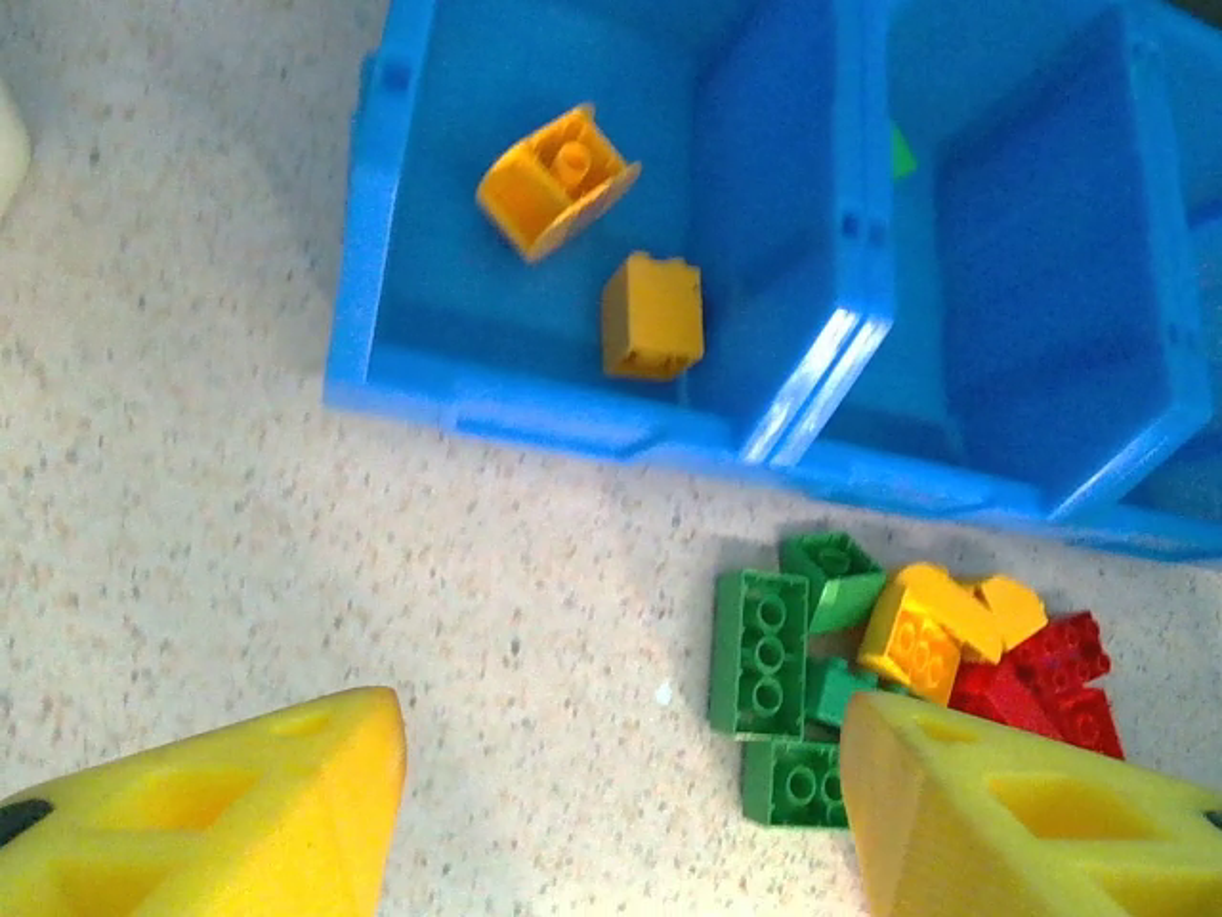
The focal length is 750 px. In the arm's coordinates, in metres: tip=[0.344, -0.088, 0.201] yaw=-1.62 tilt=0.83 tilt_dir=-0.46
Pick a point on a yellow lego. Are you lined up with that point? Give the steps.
Yellow lego: at (562, 176)
Spot straight below the gripper: (412, 685)
Gap right in the image ≈ 0.036 m
Gap up in the image ≈ 0.187 m
Image right, in the arm's axes = (cos(yaw), sin(yaw)) = (cos(-1.62), sin(-1.62)) = (-0.049, -0.999)
Image up, in the arm's axes = (-sin(yaw), cos(yaw)) = (0.999, -0.049)
Move = gap right × image right + gap up × image up = 0.036 × (-0.049, -0.999) + 0.187 × (0.999, -0.049) = (0.185, -0.045) m
Target = tip + move = (0.344, -0.088) + (0.185, -0.045) = (0.529, -0.133) m
Distance to move = √(0.185² + (-0.045)²) = 0.190 m
Lined up (within 0.02 m)? 0.190 ≥ 0.02, so no
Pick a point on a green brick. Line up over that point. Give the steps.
Green brick: at (757, 682)
Spot straight below the gripper: (412, 685)
Gap right in the image ≈ 0.127 m
Gap up in the image ≈ 0.000 m
Image right, in the arm's axes = (cos(yaw), sin(yaw)) = (cos(-1.62), sin(-1.62)) = (-0.049, -0.999)
Image up, in the arm's axes = (-sin(yaw), cos(yaw)) = (0.999, -0.049)
Move = gap right × image right + gap up × image up = 0.127 × (-0.049, -0.999) + 0.000 × (0.999, -0.049) = (-0.006, -0.127) m
Target = tip + move = (0.344, -0.088) + (-0.006, -0.127) = (0.338, -0.215) m
Distance to move = √((-0.006)² + (-0.127)²) = 0.127 m
Lined up to begin with (within 0.02 m)? 0.127 ≥ 0.02, so no
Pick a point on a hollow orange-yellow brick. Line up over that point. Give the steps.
Hollow orange-yellow brick: at (909, 650)
Spot straight below the gripper: (412, 685)
Gap right in the image ≈ 0.198 m
Gap up in the image ≈ 0.013 m
Image right, in the arm's axes = (cos(yaw), sin(yaw)) = (cos(-1.62), sin(-1.62)) = (-0.049, -0.999)
Image up, in the arm's axes = (-sin(yaw), cos(yaw)) = (0.999, -0.049)
Move = gap right × image right + gap up × image up = 0.198 × (-0.049, -0.999) + 0.013 × (0.999, -0.049) = (0.003, -0.198) m
Target = tip + move = (0.344, -0.088) + (0.003, -0.198) = (0.347, -0.286) m
Distance to move = √(0.003² + (-0.198)²) = 0.198 m
Lined up to begin with (within 0.02 m)? 0.198 ≥ 0.02, so no
